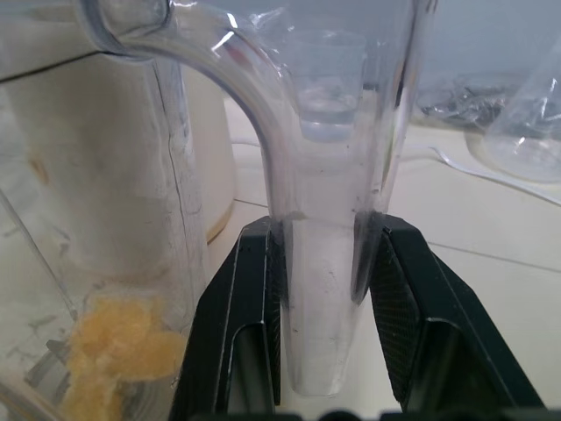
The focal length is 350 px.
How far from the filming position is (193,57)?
65mm

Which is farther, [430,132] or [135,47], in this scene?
[430,132]

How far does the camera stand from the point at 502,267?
279 mm

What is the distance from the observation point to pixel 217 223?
0.256 m

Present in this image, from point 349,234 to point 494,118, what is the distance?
0.419 metres

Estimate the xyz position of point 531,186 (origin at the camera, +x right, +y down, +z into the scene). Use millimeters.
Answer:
(286, -28, 384)

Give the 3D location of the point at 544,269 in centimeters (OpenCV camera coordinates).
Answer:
(21.8, 4.8, 27.9)

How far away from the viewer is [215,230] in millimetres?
262

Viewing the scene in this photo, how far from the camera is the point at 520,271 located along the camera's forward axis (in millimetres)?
275

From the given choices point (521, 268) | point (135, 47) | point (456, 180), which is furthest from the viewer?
point (456, 180)

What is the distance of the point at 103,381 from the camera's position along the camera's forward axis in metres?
0.129

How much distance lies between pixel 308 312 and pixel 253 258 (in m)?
0.024

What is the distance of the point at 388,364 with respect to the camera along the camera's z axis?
0.077 meters

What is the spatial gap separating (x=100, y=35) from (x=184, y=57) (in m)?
0.017

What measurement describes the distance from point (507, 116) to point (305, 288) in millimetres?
420

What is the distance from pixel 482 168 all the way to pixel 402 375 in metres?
0.403

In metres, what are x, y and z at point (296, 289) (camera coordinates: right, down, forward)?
(0.005, 0.018, 0.081)

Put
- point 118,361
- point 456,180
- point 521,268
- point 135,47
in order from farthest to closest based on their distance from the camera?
point 456,180, point 521,268, point 118,361, point 135,47

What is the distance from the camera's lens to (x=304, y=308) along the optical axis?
8.5 cm

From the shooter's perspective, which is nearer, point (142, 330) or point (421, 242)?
point (421, 242)

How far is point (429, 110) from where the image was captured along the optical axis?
0.468 meters

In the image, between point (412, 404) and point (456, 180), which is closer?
point (412, 404)
